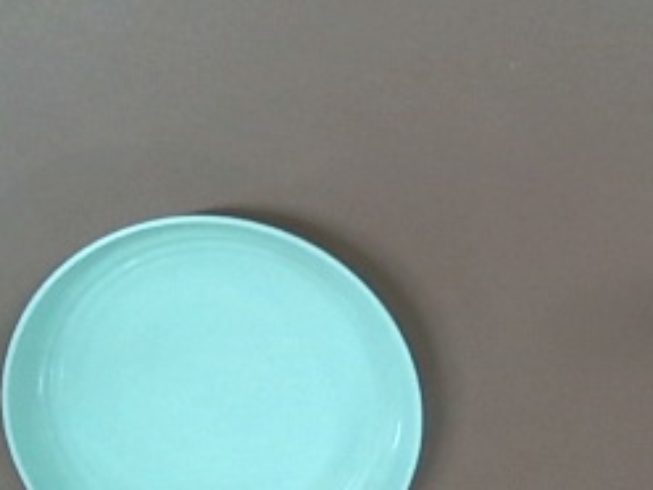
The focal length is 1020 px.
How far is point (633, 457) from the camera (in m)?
0.522
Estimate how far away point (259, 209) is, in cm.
47.2
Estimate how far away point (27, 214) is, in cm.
47.0
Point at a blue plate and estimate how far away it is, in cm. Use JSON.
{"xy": [211, 388], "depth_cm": 49.8}
